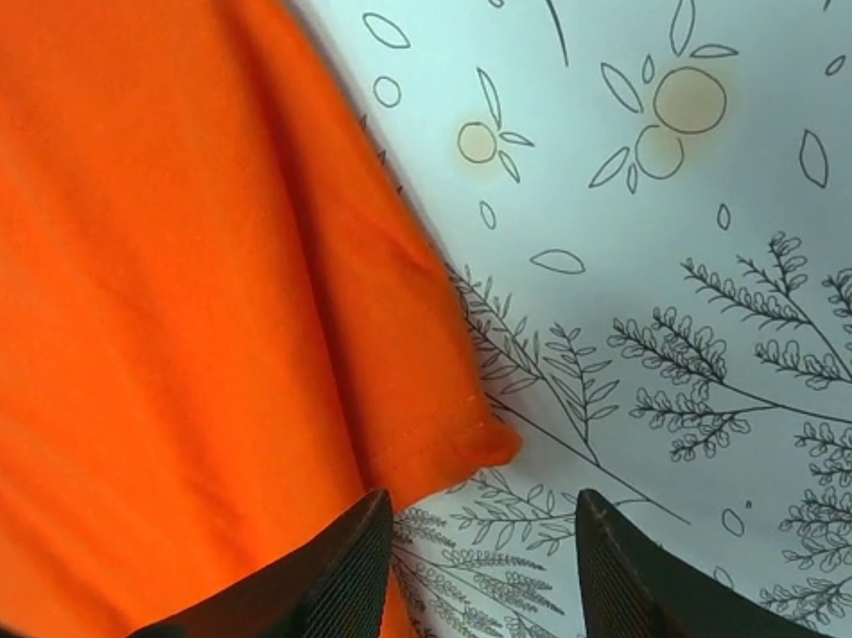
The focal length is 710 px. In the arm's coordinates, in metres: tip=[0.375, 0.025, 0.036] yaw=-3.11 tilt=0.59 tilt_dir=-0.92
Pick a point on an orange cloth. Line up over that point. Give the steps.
Orange cloth: pixel (191, 336)
Where the gripper would land: (516, 461)
Error right in the picture ≈ -0.093 m
Error up in the picture ≈ 0.021 m
Picture right, in the arm's axes = (cos(yaw), sin(yaw)) = (cos(-3.11), sin(-3.11)) = (-1.000, -0.032)
Picture up, in the arm's axes = (-sin(yaw), cos(yaw)) = (0.032, -1.000)
Move = error right × picture right + error up × picture up = -0.093 × (-1.000, -0.032) + 0.021 × (0.032, -1.000) = (0.094, -0.018) m
Goal = tip + move = (0.375, 0.025) + (0.094, -0.018) = (0.469, 0.007) m
Distance to move = √(0.094² + (-0.018)²) = 0.096 m
Already lined up (within 0.02 m)? 0.096 ≥ 0.02, so no
